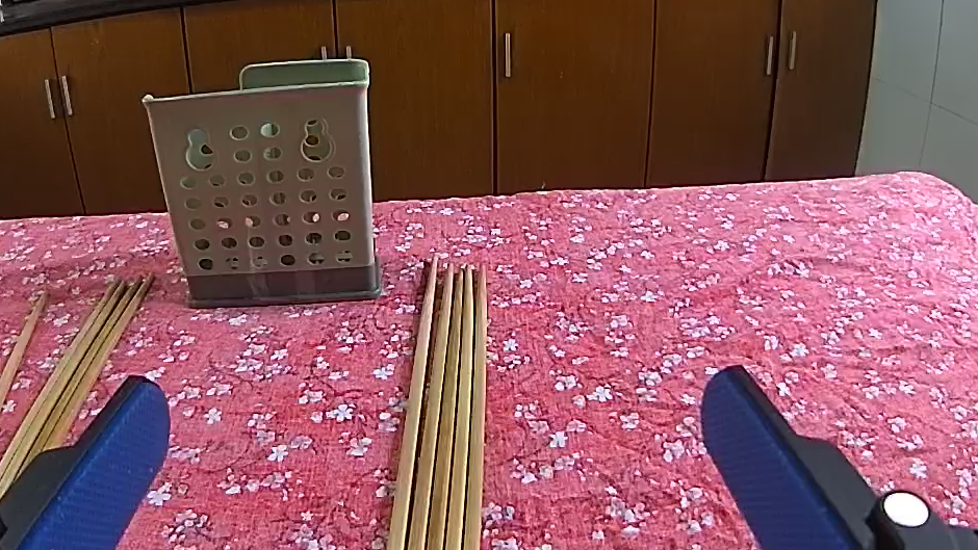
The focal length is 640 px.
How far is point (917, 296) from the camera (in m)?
0.369
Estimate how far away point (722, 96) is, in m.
1.630
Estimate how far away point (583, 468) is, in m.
0.269
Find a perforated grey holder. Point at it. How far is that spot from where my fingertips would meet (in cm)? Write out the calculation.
Where the fingertips would meet: pixel (441, 370), depth ≈ 12.9 cm
Perforated grey holder: pixel (267, 162), depth ≈ 37.1 cm
Ahead = object depth - fingertip depth = 37.1 - 12.9 = 24.2 cm
Right of the fingertips ≈ -10.0 cm
Down from the fingertips ≈ -5.5 cm
Straight-line distance = √(ahead² + right² + down²) = √(24.2² + (-10.0)² + (-5.5)²) = 26.8 cm
